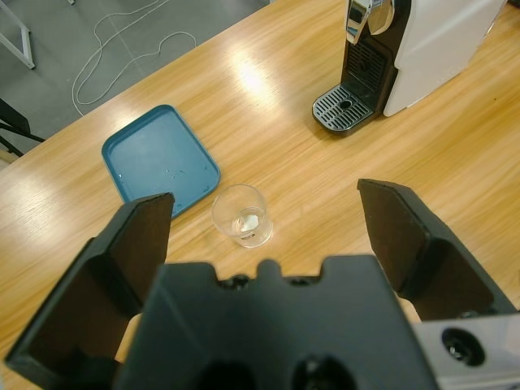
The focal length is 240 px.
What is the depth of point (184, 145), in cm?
45.5
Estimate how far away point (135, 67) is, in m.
1.740
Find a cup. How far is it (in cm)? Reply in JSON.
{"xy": [239, 211], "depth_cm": 39.0}
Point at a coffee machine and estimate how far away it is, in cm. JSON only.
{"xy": [407, 46], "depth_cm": 28.0}
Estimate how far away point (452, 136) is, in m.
0.376
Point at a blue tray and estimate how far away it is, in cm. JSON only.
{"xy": [154, 156], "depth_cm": 46.0}
